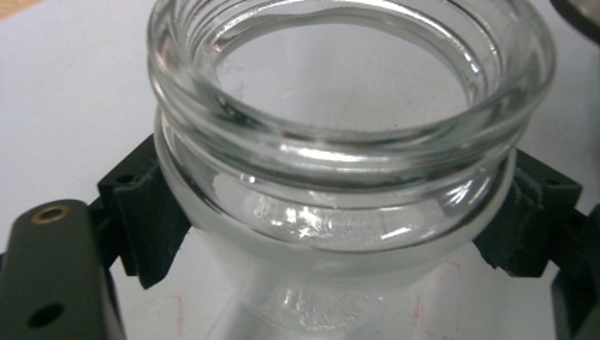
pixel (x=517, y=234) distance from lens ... 8 centimeters.
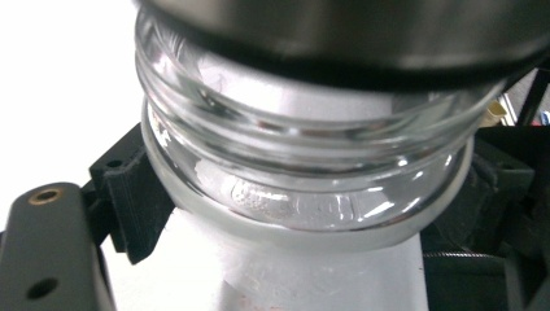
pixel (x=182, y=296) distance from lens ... 15 centimeters.
